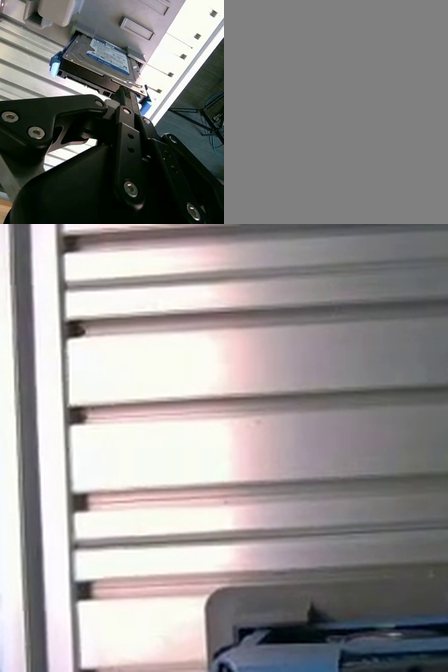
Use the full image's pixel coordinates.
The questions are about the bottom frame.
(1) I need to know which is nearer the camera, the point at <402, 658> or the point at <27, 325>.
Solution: The closer one is the point at <402, 658>.
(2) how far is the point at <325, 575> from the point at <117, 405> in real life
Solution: It's about 12.2 cm.
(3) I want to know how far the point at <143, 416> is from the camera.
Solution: Approximately 37.7 cm.
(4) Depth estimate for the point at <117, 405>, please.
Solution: 38.0 cm from the camera.
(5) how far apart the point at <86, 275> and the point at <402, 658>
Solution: Best guess: 24.9 cm.
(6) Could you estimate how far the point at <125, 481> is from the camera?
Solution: I'd estimate 37.4 cm.
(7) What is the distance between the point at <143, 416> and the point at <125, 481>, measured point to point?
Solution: Close to 3.1 cm.
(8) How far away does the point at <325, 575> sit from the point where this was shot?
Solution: About 35.5 cm.
